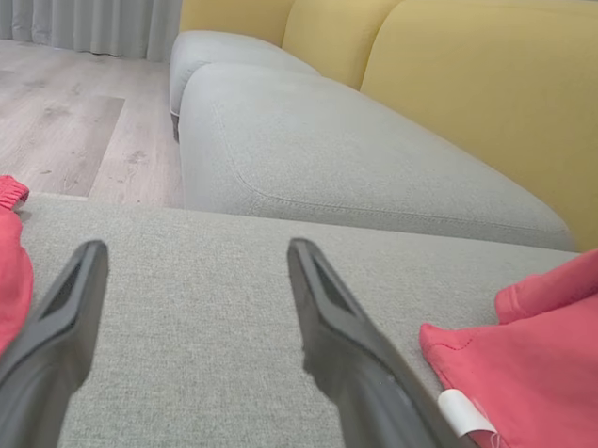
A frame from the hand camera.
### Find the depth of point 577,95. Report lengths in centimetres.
Its depth is about 89.3 centimetres.

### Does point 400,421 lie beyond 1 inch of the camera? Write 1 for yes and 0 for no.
1

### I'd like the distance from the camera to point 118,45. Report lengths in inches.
About 129.7 inches.

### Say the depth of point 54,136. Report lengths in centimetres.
Estimated at 151.0 centimetres.

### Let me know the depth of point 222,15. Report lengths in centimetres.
The camera is 261.8 centimetres from point 222,15.

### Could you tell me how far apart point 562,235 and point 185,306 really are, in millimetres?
It's about 690 millimetres.

